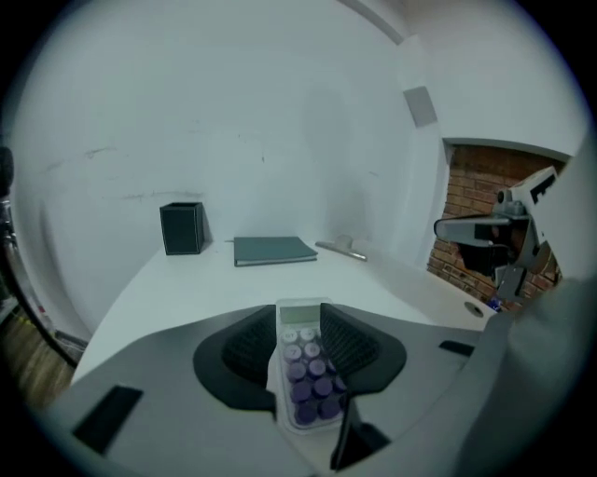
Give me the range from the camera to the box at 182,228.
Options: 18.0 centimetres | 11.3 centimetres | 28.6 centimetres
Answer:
28.6 centimetres
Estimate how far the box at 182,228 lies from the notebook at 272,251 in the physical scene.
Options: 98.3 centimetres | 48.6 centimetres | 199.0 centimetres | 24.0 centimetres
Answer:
24.0 centimetres
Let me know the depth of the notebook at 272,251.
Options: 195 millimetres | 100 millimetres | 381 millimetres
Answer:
381 millimetres
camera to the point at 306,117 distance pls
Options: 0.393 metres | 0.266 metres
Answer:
0.393 metres
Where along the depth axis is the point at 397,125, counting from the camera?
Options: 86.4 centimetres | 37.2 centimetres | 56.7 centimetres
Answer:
56.7 centimetres
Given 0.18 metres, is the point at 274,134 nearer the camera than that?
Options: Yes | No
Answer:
No
